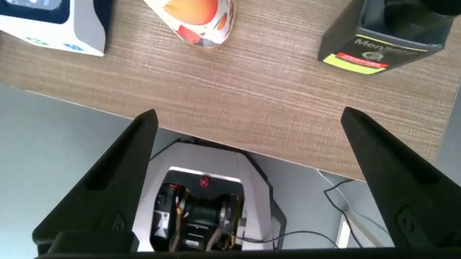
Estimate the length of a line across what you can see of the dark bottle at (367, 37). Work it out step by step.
Physical span ≈ 10.8 cm
Opposite edges: (322, 37), (446, 37)
Span in pixels = 446 − 322 = 124 px
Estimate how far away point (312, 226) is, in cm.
99.4
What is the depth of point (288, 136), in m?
0.267
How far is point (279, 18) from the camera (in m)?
0.262
